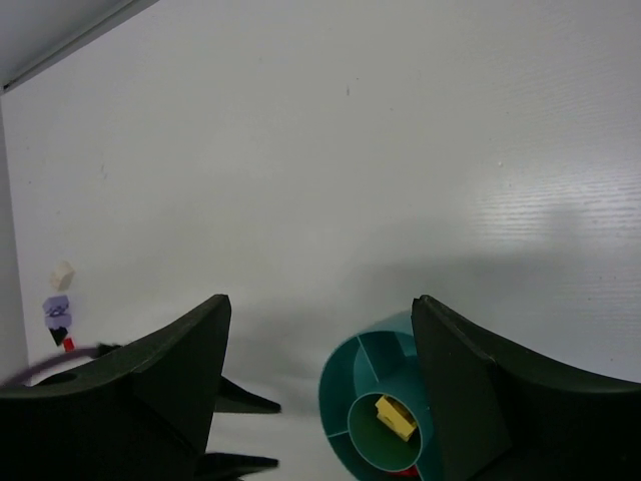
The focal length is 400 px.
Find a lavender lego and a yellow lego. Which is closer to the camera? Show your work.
Lavender lego: at (57, 309), depth: about 73.5 cm
Yellow lego: at (396, 417), depth: about 29.1 cm
Comparison: 29.1 < 73.5
Closer to the camera: yellow lego
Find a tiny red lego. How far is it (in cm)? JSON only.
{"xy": [67, 344], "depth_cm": 75.8}
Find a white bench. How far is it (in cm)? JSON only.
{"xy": [351, 150], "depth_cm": 43.2}
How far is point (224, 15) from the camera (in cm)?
51.2
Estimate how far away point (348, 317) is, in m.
0.444
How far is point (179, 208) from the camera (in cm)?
57.4
